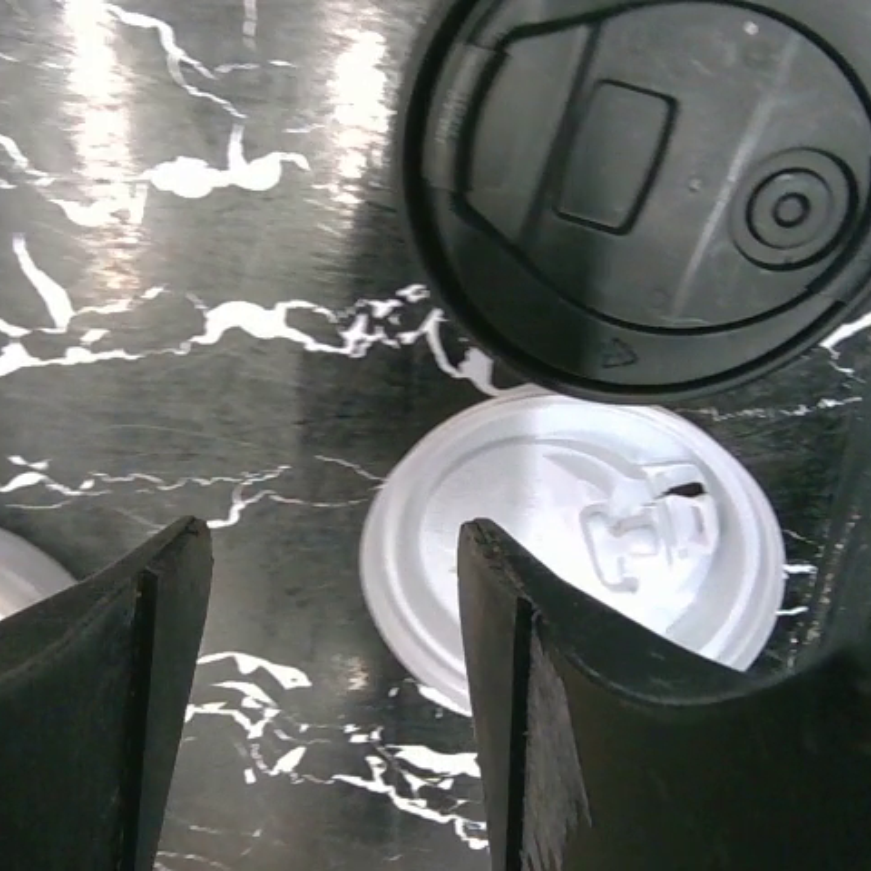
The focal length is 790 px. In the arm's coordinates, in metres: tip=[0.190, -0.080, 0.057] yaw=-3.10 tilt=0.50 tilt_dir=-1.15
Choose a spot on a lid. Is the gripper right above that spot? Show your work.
Lid: at (616, 490)
Going straight down, the gripper lands at: (373, 438)
Gap right in the picture ≈ 0.059 m
Gap up in the picture ≈ -0.008 m
Picture right, in the arm's axes = (cos(yaw), sin(yaw)) = (cos(-3.10), sin(-3.10)) = (-0.999, -0.042)
Picture up, in the arm's axes = (-sin(yaw), cos(yaw)) = (0.042, -0.999)
Move = gap right · picture right + gap up · picture up = 0.059 · (-0.999, -0.042) + (-0.008) · (0.042, -0.999) = (-0.059, 0.006) m
Goal = tip + move = (0.190, -0.080) + (-0.059, 0.006) = (0.131, -0.074) m
Length of the move = √((-0.059)² + 0.006²) = 0.059 m
Lined up (within 0.02 m)? 0.059 ≥ 0.02, so no
